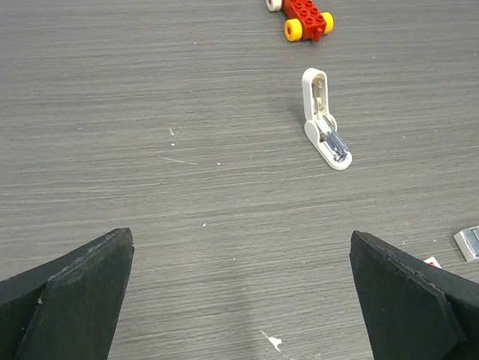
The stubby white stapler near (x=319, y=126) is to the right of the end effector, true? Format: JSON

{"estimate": true}

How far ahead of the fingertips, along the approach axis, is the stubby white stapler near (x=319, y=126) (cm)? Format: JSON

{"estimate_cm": 23.9}

